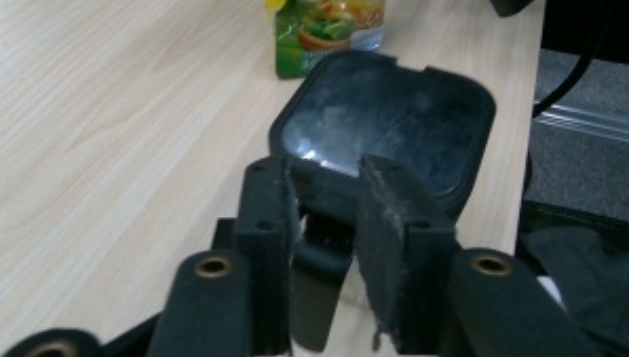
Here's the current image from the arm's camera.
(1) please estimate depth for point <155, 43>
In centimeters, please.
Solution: 34.9
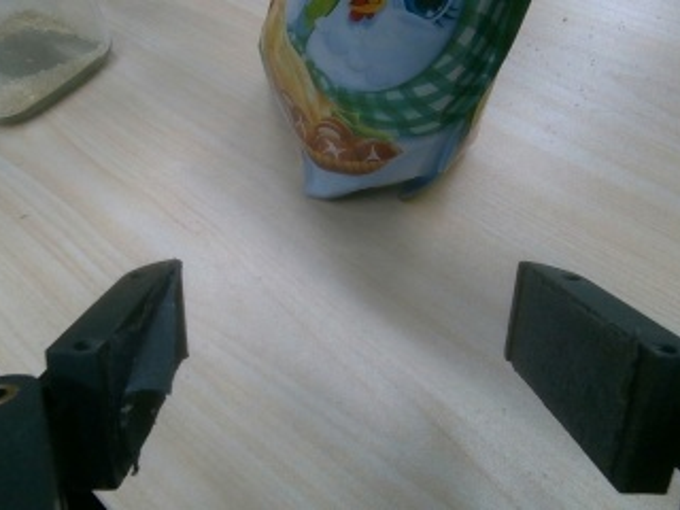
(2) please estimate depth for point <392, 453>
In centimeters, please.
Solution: 12.3
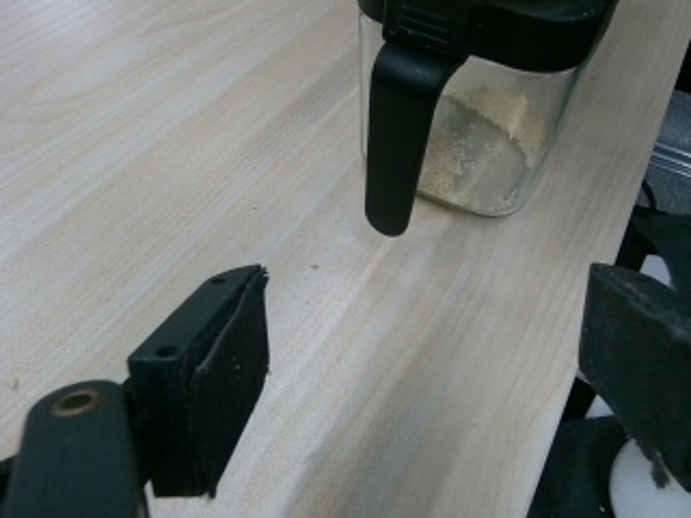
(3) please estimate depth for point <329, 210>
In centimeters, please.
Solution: 18.9
